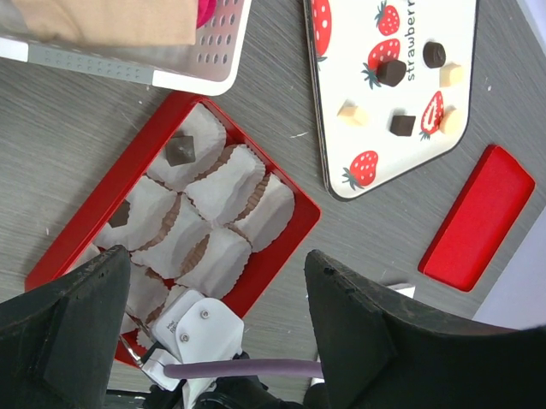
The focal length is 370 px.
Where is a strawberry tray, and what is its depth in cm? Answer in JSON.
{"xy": [389, 46], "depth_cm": 44.7}
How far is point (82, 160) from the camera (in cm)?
33.8
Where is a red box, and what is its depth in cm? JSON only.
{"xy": [82, 228], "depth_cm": 31.9}
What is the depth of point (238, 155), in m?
0.39
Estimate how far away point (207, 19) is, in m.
0.31
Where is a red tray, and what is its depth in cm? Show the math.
Location: (498, 188)
Endpoints: (443, 283), (515, 159)
Size in pixels = √((515 − 443)² + (283 − 159)²) = 143 px
Actual size ≈ 25.6 cm
Distance = focal length × actual size / size in pixels = 370 × 25.6 / 143 = 66.2 cm
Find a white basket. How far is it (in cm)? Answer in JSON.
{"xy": [188, 76], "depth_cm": 27.1}
